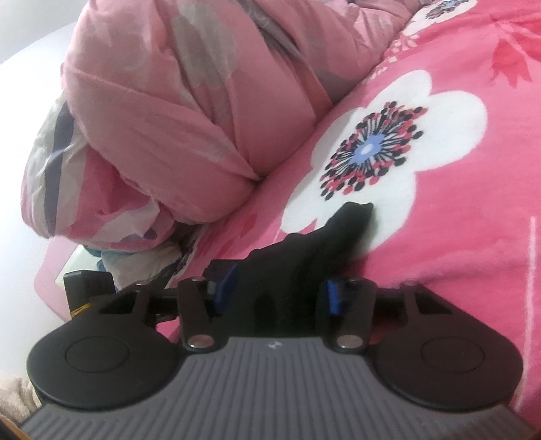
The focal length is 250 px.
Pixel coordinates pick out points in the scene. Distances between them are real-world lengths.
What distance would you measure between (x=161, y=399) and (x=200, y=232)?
0.720m

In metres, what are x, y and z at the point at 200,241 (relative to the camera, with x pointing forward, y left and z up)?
(0.649, 0.200, -0.078)

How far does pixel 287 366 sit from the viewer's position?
1.92 inches

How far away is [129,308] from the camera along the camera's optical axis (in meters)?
0.076

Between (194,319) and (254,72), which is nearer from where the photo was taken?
(194,319)

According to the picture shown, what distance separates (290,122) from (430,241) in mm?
330

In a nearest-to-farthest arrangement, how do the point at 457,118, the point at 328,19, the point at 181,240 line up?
1. the point at 457,118
2. the point at 328,19
3. the point at 181,240

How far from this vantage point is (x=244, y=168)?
43.8cm

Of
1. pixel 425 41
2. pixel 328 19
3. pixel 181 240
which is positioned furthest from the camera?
pixel 181 240

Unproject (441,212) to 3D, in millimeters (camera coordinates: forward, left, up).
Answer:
(112, -87, 0)

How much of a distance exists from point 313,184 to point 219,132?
16.9cm

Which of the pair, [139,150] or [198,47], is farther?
[139,150]

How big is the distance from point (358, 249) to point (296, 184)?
0.205 meters

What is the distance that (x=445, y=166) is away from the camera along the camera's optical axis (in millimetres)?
128

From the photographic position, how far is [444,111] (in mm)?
155

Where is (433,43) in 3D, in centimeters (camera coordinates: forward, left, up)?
(23.3, -21.3, 22.7)

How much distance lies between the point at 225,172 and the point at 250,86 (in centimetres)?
15.3

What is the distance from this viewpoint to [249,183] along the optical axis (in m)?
0.479

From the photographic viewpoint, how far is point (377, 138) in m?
0.229

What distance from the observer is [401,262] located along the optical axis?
11.6 cm

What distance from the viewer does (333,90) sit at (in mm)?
387

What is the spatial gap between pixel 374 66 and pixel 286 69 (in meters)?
0.160

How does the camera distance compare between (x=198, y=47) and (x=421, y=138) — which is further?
(x=198, y=47)
